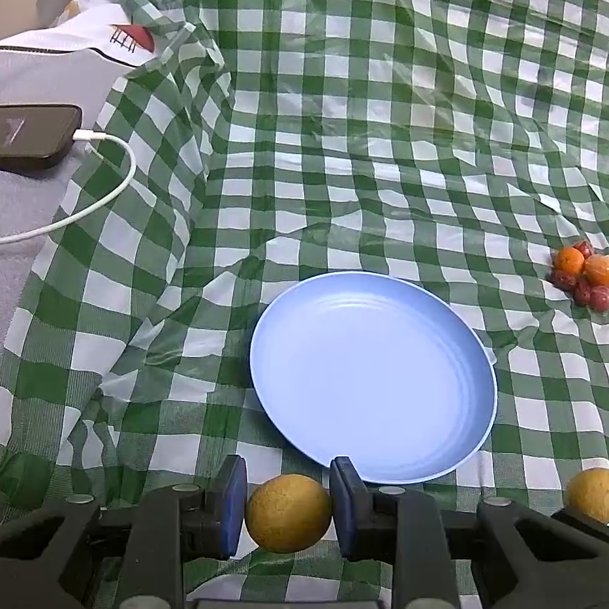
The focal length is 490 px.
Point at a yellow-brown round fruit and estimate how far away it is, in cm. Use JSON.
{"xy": [289, 513], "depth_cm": 12.0}
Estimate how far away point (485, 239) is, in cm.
51.5
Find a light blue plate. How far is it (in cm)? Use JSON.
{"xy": [371, 371], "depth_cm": 38.8}
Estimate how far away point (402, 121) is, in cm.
60.0
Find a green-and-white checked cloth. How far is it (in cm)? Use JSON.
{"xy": [436, 110], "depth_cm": 58.9}
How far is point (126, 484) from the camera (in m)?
0.302
